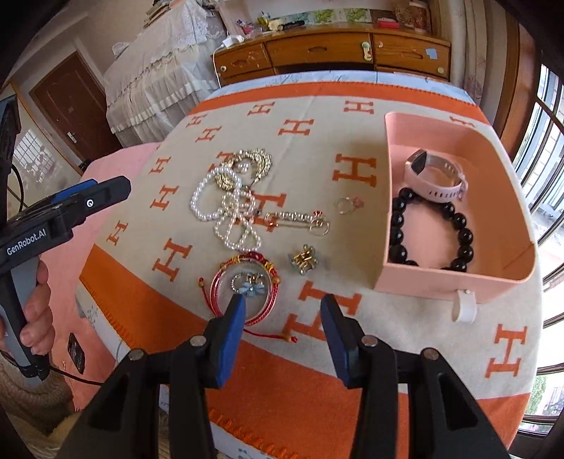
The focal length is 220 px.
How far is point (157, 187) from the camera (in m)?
0.308
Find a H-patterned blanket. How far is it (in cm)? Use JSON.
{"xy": [317, 148], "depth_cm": 23.9}
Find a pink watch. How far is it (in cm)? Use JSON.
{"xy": [437, 176], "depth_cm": 17.3}
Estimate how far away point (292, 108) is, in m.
0.307
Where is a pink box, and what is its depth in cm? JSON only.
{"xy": [398, 278], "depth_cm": 11.8}
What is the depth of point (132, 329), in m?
0.191
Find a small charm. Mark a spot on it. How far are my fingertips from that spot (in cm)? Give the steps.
Where the fingertips would meet: at (284, 303), depth ≈ 12.9 cm
Small charm: at (304, 261), depth ≈ 16.3 cm
Ahead = object depth − fingertip depth = 16.3 − 12.9 = 3.4 cm
Right of the fingertips ≈ 1.6 cm
Down from the fingertips ≈ -2.3 cm
Distance = √(ahead² + right² + down²) = √(3.4² + 1.6² + (-2.3)²) = 4.4 cm
